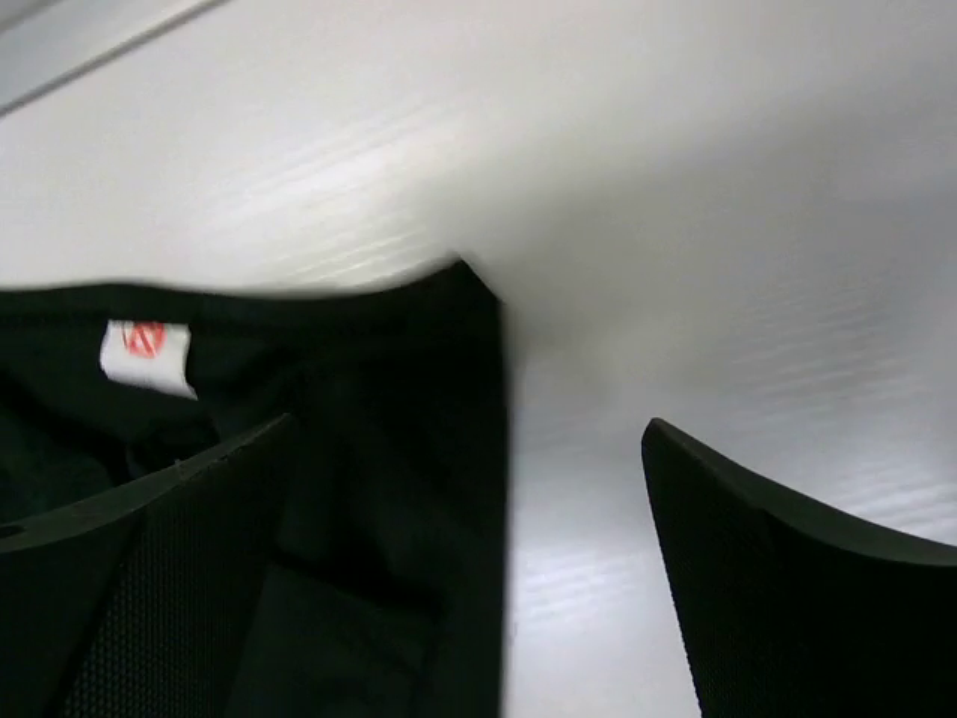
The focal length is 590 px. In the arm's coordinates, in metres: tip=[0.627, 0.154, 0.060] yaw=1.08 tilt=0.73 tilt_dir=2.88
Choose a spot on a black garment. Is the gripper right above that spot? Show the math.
Black garment: at (377, 624)
Spot straight below the gripper: (493, 401)
Error right in the image ≈ -0.039 m
Error up in the image ≈ -0.079 m
Image right, in the arm's axes = (cos(yaw), sin(yaw)) = (cos(1.08), sin(1.08)) = (0.471, 0.882)
Image up, in the arm's axes = (-sin(yaw), cos(yaw)) = (-0.882, 0.471)
Move = error right * image right + error up * image up = -0.039 * (0.471, 0.882) + (-0.079) * (-0.882, 0.471) = (0.051, -0.072) m
Goal = tip + move = (0.627, 0.154) + (0.051, -0.072) = (0.678, 0.082) m
Distance to move = sqrt(0.051^2 + (-0.072)^2) = 0.088 m
Lined up (within 0.02 m)? 0.088 >= 0.02, so no
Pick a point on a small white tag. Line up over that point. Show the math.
Small white tag: at (141, 352)
Spot straight below the gripper: (493, 401)
Error right in the image ≈ -0.118 m
Error up in the image ≈ 0.013 m
Image right, in the arm's axes = (cos(yaw), sin(yaw)) = (cos(1.08), sin(1.08)) = (0.471, 0.882)
Image up, in the arm's axes = (-sin(yaw), cos(yaw)) = (-0.882, 0.471)
Move = error right * image right + error up * image up = -0.118 * (0.471, 0.882) + 0.013 * (-0.882, 0.471) = (-0.067, -0.098) m
Goal = tip + move = (0.627, 0.154) + (-0.067, -0.098) = (0.560, 0.056) m
Distance to move = sqrt((-0.067)^2 + (-0.098)^2) = 0.119 m
Already lined up (within 0.02 m)? 0.119 >= 0.02, so no
